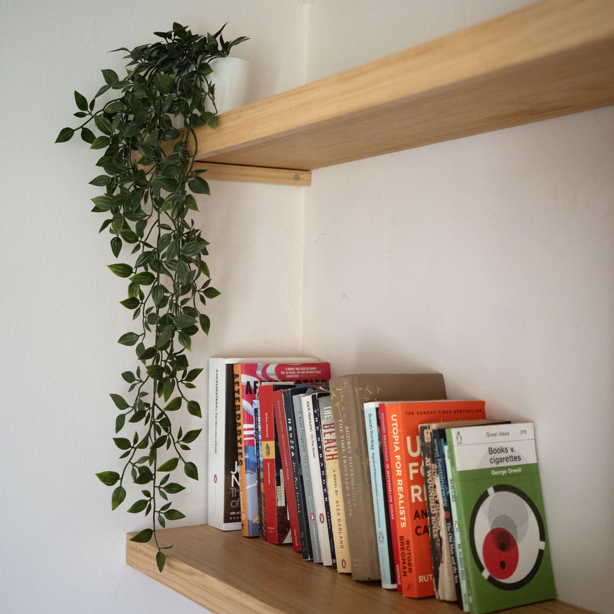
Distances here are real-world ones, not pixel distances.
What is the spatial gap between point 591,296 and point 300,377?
0.52 m

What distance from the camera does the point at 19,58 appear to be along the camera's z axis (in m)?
0.99

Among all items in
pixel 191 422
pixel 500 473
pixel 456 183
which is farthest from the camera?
pixel 191 422

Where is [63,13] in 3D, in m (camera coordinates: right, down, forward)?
(-0.40, -0.48, 1.04)

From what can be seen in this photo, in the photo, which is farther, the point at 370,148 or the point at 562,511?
the point at 370,148

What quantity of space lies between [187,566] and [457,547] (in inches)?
15.9

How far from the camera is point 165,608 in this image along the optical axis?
43.8 inches

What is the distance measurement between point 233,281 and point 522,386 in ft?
1.88

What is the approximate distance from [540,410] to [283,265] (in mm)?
599

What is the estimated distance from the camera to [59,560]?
1.02 m

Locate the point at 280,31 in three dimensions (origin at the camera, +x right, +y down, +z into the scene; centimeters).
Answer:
(-5, -56, 127)

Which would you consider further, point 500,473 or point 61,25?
point 61,25

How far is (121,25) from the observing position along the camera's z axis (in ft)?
3.58

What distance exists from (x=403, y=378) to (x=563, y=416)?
22 centimetres

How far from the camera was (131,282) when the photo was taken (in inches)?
39.7

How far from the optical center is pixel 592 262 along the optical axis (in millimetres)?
792

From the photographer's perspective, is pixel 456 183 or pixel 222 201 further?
pixel 222 201

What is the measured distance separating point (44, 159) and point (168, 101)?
235mm

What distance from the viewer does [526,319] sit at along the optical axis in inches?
34.1

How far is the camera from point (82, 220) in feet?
3.44

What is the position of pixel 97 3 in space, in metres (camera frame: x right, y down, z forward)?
(-0.36, -0.52, 1.07)

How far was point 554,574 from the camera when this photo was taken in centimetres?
83

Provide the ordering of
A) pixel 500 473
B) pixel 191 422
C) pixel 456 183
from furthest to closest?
pixel 191 422
pixel 456 183
pixel 500 473
